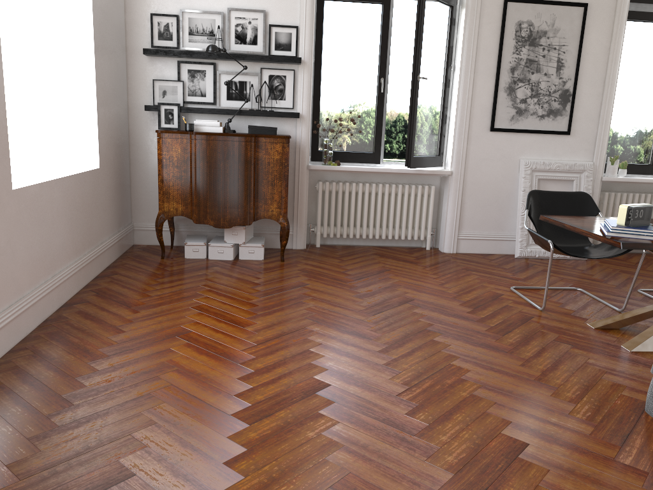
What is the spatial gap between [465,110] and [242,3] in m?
2.50

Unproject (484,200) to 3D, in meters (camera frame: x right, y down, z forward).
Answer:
(1.73, -0.63, 6.20)

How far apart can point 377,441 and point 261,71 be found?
4.27 meters

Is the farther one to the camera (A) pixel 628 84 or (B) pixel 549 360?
(A) pixel 628 84

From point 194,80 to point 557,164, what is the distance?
3914 mm

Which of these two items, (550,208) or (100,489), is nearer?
(100,489)

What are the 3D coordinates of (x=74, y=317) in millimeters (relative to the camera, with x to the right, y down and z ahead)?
(-1673, 398, 3750)

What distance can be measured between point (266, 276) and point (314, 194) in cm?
173

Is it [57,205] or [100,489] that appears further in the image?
[57,205]

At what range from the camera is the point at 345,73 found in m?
6.04

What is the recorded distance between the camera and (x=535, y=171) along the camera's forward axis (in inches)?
242

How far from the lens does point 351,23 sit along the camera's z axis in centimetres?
593

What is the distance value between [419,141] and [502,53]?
1247mm

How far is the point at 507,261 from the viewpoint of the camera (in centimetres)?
598

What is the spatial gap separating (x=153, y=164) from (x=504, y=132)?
370cm

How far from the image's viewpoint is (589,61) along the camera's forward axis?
595 cm

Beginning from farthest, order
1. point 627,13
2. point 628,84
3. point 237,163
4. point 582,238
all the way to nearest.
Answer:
point 628,84 > point 627,13 > point 237,163 > point 582,238

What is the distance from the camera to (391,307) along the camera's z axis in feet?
14.0

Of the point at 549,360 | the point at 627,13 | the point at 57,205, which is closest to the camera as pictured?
the point at 549,360

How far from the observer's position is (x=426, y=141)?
19.6 ft

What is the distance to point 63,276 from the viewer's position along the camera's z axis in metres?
3.97

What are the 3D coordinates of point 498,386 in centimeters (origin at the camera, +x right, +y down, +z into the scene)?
(92, 69, 301)

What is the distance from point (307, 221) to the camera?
6.11 m
